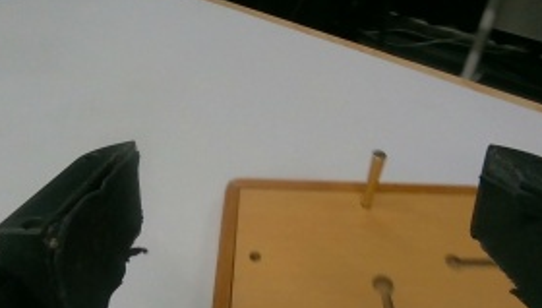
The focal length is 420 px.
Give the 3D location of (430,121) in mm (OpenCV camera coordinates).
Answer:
(143, -30, 379)

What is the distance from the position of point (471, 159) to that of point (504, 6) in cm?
156.4

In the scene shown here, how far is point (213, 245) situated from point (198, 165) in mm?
76

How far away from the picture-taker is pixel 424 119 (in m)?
0.38

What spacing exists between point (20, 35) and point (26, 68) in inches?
3.37

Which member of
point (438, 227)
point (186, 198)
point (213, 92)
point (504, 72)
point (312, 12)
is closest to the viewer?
point (438, 227)

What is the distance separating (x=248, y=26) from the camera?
1.730 ft

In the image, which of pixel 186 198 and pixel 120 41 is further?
pixel 120 41

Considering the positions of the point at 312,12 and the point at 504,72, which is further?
the point at 504,72

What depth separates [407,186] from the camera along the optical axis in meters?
0.28

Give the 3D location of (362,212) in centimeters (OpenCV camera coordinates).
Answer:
(5.6, 3.5, 25.8)

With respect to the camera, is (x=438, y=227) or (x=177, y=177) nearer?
(x=438, y=227)

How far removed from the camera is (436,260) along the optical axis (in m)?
0.23

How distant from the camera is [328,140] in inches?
13.72

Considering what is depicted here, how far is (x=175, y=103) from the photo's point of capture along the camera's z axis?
38.0cm

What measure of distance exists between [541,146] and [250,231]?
0.27m

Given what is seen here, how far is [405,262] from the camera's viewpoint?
0.757 ft

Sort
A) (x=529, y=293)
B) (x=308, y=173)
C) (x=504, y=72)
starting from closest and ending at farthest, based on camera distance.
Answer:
(x=529, y=293) < (x=308, y=173) < (x=504, y=72)

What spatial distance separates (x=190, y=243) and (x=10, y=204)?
126mm

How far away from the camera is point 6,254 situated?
0.06m

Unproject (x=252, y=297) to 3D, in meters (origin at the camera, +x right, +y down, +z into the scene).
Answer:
(-0.009, 0.071, 0.209)

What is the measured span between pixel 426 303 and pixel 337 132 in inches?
6.83

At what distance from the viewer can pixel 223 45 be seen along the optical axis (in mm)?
479
